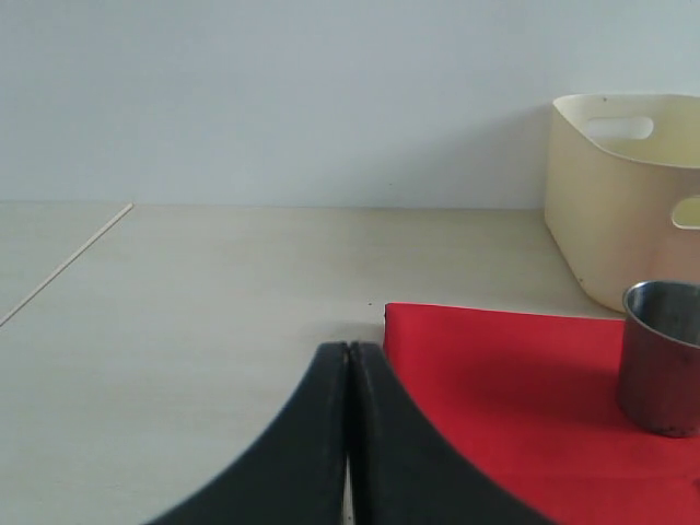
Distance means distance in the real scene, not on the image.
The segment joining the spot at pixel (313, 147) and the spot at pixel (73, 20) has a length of thirty-one centimetres.
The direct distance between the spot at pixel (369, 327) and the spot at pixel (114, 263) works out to thirty centimetres.
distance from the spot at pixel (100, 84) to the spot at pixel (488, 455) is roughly sixty centimetres
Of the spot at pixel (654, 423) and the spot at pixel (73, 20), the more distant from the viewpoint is the spot at pixel (73, 20).
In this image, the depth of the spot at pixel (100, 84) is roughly sixty-six centimetres.
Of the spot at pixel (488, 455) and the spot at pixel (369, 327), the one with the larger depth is the spot at pixel (369, 327).
